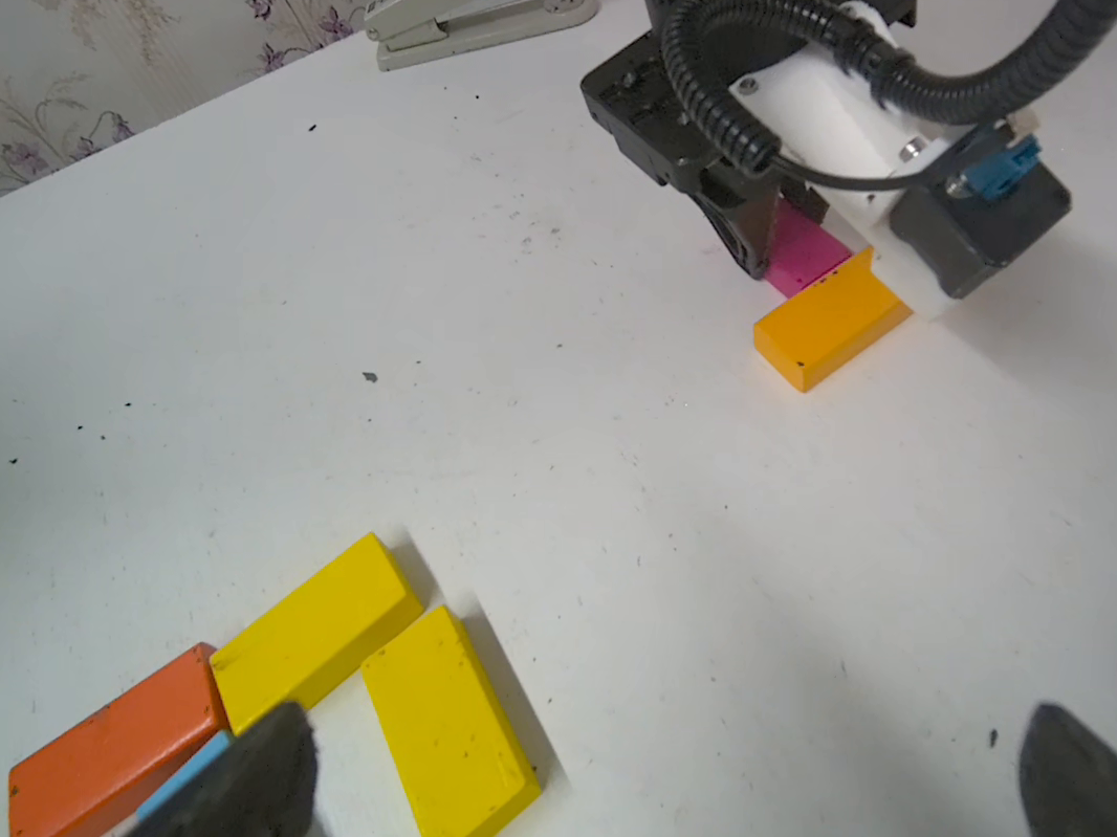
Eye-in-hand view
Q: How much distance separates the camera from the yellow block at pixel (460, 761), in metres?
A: 0.198 metres
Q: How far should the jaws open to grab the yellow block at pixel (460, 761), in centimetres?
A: 3.3 centimetres
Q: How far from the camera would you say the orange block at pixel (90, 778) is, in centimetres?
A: 21.1 centimetres
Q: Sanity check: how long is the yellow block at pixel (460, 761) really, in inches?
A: 2.4 inches
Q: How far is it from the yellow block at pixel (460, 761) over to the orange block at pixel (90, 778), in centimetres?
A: 11.6 centimetres
